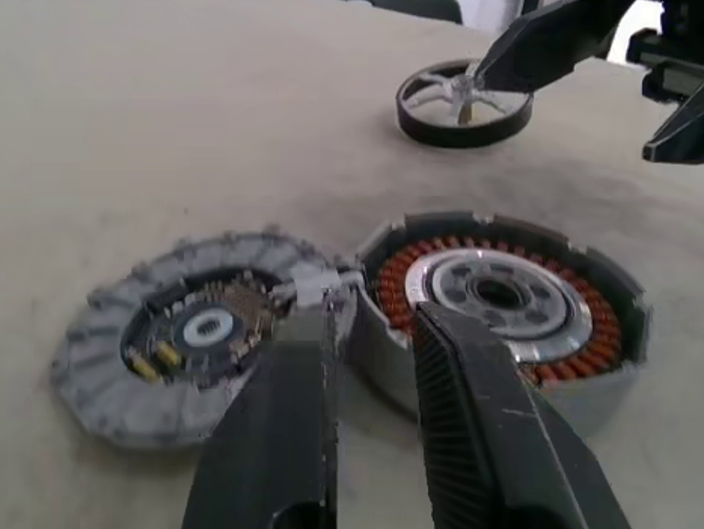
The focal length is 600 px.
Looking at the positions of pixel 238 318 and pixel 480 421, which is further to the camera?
pixel 238 318

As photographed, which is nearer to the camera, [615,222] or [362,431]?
[362,431]

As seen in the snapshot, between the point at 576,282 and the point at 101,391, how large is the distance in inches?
5.70

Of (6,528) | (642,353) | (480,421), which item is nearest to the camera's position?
(480,421)

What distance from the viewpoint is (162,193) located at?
0.906ft

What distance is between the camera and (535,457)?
0.208 feet

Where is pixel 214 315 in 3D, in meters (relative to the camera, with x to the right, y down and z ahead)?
(-0.040, 0.015, 0.172)

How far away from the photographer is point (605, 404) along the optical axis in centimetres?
16.5

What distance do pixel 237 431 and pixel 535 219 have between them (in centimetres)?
23.5

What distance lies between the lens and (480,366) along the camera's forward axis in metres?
0.076

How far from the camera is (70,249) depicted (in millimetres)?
232

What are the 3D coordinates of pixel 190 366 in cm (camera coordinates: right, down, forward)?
(-4.3, 2.7, 15.4)

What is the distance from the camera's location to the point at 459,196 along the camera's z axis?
0.292m

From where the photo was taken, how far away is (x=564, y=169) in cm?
33.3

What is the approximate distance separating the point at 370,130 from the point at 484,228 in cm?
17.1

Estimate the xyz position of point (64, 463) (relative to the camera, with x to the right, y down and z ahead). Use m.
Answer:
(-0.075, 0.052, 0.149)

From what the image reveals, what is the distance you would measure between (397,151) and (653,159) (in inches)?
7.19

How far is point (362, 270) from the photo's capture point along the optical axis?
0.186 m

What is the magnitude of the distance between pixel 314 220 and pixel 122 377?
5.17 inches

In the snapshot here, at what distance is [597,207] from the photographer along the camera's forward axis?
294mm

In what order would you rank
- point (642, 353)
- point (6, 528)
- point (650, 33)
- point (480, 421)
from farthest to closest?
point (650, 33) → point (642, 353) → point (6, 528) → point (480, 421)

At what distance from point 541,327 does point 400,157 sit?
0.599ft

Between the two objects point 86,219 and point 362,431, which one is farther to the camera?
point 86,219
